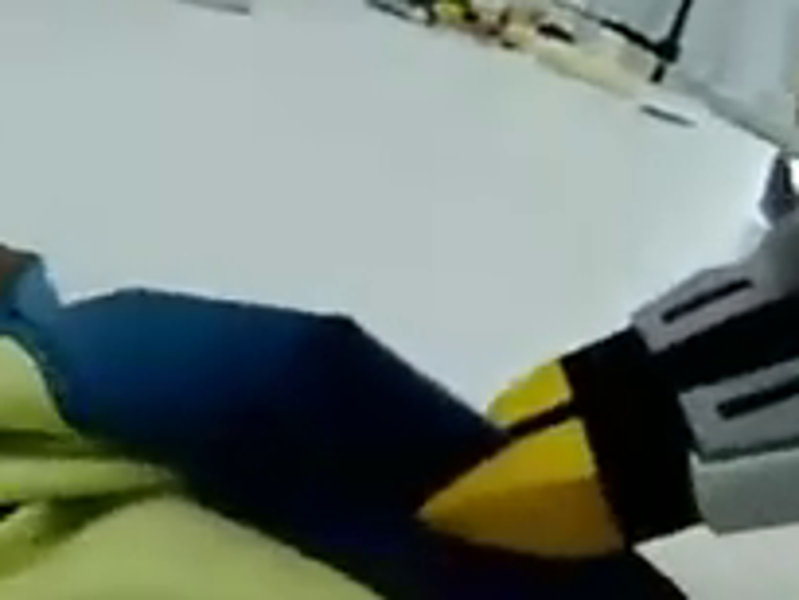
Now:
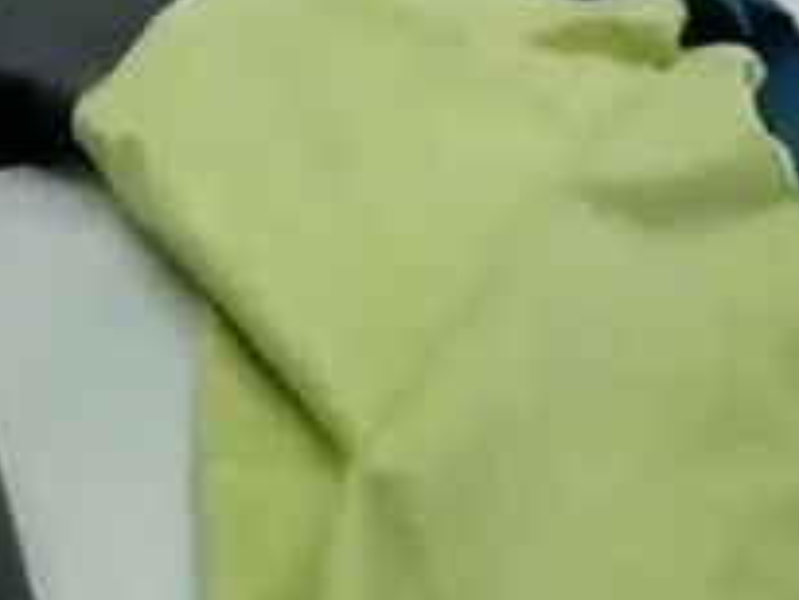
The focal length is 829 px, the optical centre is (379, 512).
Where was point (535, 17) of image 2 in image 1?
hidden
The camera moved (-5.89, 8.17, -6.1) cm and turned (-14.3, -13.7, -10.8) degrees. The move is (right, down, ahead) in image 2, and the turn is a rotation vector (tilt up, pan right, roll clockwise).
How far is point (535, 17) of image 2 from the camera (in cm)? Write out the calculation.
Same point in image 1: hidden, so can't triangulate
Depth by eye ≈ 30.8 cm
